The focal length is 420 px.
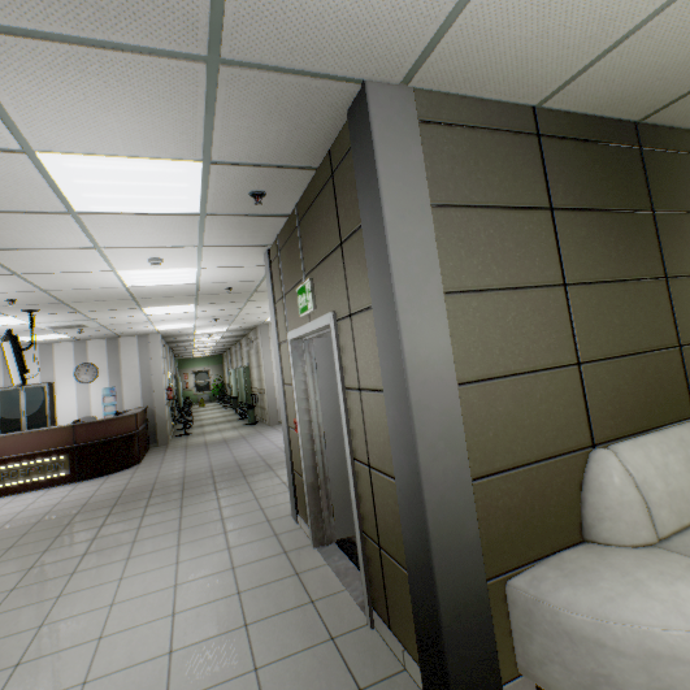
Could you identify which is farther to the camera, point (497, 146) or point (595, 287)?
point (595, 287)

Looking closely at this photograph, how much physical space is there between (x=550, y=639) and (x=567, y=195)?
249 cm

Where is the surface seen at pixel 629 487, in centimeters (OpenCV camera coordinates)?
(160, 79, 233)

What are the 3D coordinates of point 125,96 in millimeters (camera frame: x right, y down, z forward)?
(-1120, -1277, 2092)

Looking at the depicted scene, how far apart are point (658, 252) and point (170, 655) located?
4.41 m

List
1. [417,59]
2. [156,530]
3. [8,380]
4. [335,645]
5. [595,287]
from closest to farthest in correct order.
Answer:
1. [417,59]
2. [595,287]
3. [335,645]
4. [156,530]
5. [8,380]

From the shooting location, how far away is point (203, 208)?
12.1 ft

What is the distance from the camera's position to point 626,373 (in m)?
2.67

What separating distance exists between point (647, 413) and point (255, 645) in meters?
3.04

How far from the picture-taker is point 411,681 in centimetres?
244

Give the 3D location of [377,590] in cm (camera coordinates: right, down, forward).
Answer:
(22, 162, 288)

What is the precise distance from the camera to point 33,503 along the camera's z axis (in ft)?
25.6

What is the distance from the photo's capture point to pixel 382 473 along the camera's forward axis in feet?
8.47

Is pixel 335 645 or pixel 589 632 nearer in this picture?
pixel 589 632

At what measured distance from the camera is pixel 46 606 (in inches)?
156

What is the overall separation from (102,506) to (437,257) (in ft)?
23.4

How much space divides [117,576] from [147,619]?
3.59ft

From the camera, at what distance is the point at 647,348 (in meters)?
2.76

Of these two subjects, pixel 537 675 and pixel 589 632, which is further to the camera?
pixel 537 675

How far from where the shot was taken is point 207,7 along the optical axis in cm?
161

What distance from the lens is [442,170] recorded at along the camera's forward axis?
2302 millimetres

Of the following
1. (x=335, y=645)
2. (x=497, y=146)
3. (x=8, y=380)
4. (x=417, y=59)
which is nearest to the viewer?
(x=417, y=59)

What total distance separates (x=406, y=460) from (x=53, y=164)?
2844mm
